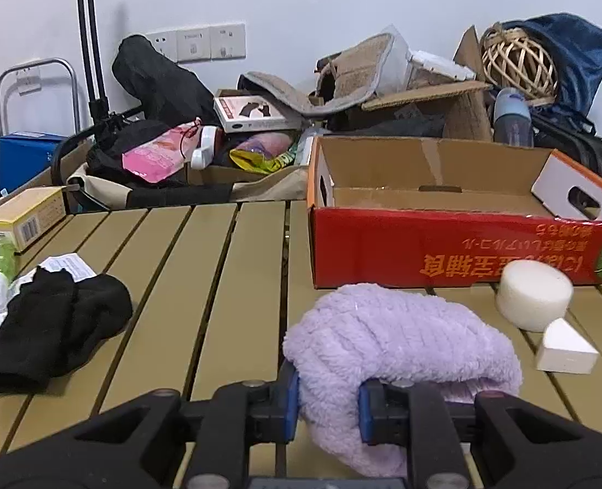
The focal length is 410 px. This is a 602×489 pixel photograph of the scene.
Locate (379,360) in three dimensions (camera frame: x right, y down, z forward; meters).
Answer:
(0.024, 0.036, 0.121)

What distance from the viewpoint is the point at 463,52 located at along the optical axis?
27.12 inches

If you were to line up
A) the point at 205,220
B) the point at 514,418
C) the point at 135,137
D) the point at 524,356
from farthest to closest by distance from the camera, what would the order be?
the point at 135,137 → the point at 205,220 → the point at 524,356 → the point at 514,418

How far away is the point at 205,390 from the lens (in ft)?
0.788

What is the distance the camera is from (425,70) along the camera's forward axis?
637 millimetres

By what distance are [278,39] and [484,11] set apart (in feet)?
1.794

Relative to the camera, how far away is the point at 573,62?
28.31 inches

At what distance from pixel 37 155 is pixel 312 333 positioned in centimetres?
103.9

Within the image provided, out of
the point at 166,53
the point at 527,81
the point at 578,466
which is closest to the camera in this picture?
the point at 578,466

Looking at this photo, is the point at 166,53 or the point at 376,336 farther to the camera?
the point at 166,53

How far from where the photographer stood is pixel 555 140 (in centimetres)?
55.6

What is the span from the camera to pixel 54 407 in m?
0.219

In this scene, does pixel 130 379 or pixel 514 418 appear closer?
pixel 514 418

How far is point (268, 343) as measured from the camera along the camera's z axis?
27.9 centimetres

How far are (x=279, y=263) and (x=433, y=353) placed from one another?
25.6 cm

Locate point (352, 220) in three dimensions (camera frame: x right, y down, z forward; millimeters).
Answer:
(38, -18, 298)

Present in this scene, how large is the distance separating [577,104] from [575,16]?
235 mm

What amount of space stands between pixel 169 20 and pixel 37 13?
1.373 feet

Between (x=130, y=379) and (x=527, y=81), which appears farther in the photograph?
(x=527, y=81)

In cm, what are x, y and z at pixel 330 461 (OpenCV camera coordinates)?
(1.4, 11.3, 19.2)

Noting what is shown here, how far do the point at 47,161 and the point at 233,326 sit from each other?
2.893 feet

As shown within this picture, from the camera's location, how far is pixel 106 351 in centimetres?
27.0

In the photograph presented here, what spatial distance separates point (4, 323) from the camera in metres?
0.244
